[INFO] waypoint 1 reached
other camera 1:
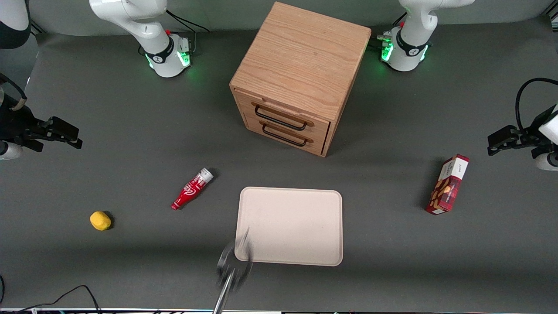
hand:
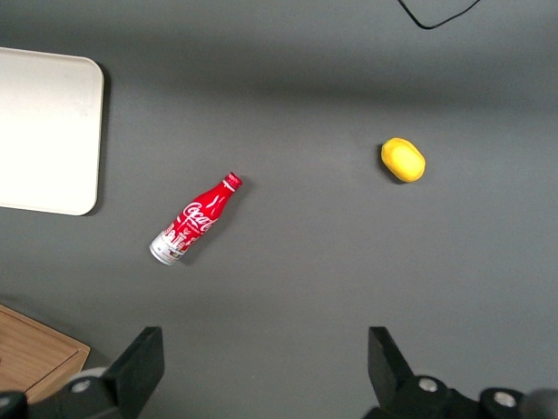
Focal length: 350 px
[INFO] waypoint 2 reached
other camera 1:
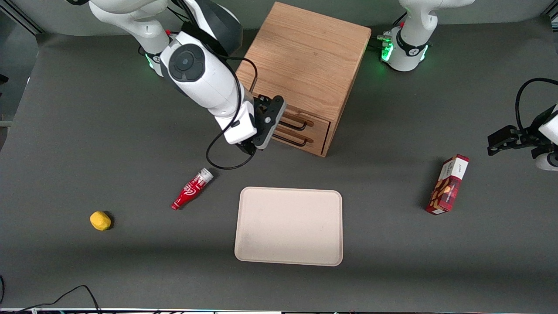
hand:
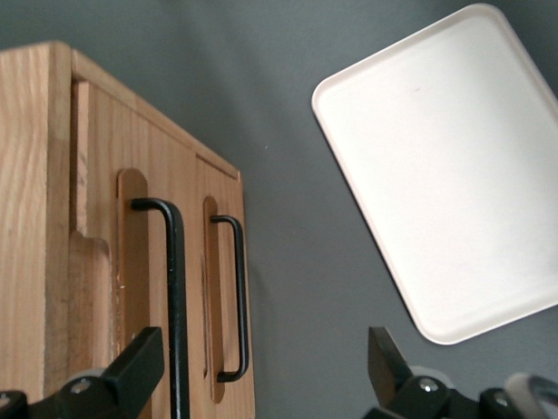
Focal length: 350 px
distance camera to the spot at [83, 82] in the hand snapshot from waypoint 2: 19.9 cm.
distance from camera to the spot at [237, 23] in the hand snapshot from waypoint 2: 53.7 cm.
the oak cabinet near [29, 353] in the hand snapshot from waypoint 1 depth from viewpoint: 57.0 cm.
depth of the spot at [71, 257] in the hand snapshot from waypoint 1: 63.3 cm.
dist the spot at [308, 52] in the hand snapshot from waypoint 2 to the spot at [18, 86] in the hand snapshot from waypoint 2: 40.6 cm.
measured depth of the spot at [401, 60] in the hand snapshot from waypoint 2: 47.7 cm.
